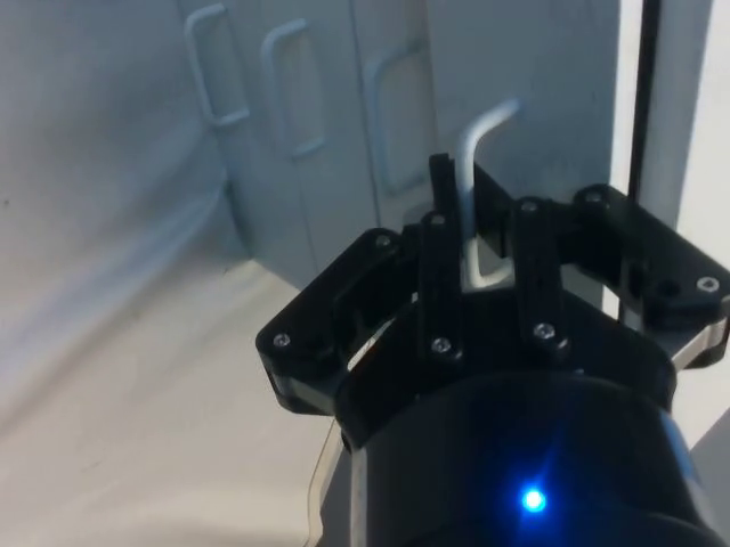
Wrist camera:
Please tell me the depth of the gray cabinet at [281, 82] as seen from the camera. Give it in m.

The depth is 0.393 m.

